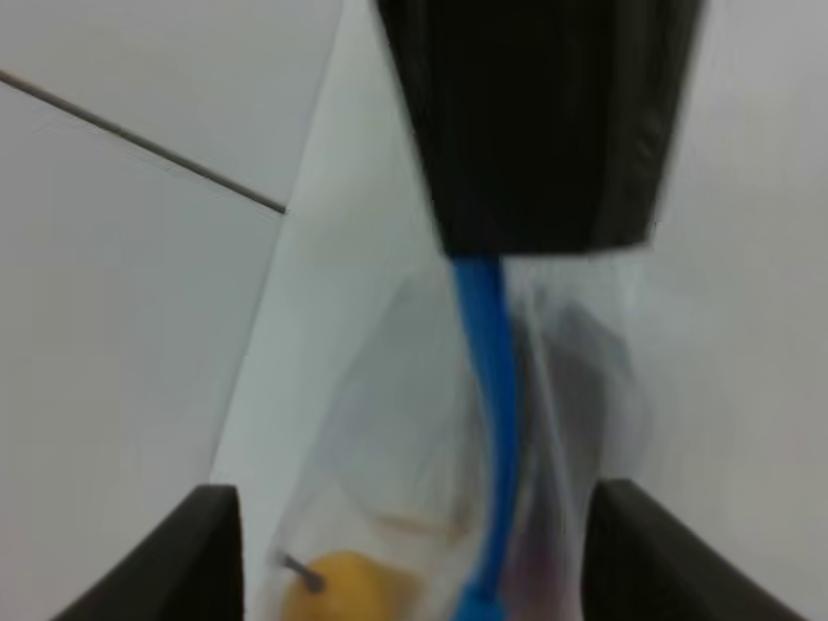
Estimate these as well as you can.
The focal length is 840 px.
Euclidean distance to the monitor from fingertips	Monitor not found.
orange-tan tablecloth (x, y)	Not visible.
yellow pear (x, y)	339,605
